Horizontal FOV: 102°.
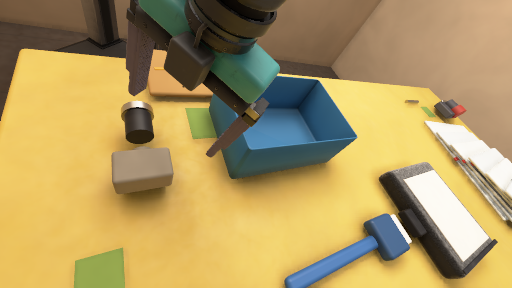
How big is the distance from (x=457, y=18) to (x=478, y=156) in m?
1.463

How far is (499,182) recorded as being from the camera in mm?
835

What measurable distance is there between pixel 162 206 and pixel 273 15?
1.209 feet

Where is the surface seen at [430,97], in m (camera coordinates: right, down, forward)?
(1.121, -0.299, 1.348)

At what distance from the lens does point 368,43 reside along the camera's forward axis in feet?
7.661

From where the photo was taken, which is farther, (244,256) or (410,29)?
(410,29)

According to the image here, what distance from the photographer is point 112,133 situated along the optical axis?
17.31 inches

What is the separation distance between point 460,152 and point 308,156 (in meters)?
0.878

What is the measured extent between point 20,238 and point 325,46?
2.754 m

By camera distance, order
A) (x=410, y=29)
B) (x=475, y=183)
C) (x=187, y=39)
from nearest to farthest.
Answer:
(x=187, y=39)
(x=475, y=183)
(x=410, y=29)

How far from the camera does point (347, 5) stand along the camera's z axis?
82.27 inches

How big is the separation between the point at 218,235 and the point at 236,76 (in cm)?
32.8

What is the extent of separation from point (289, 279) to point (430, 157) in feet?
2.863

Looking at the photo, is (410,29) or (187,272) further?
(410,29)

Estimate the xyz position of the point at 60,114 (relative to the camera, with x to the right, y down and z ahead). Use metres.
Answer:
(-0.393, -0.059, 0.422)

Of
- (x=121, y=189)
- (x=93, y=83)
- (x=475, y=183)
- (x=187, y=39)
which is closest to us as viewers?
(x=187, y=39)

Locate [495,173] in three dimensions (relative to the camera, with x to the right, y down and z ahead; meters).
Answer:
(0.990, 0.122, 0.867)

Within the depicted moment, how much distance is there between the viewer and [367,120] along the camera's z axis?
0.874 meters

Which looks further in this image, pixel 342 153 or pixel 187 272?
pixel 342 153

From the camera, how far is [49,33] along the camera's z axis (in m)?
1.409

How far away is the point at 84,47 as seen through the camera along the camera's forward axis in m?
1.109

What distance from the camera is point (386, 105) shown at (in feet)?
3.373

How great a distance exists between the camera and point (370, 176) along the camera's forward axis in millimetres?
675
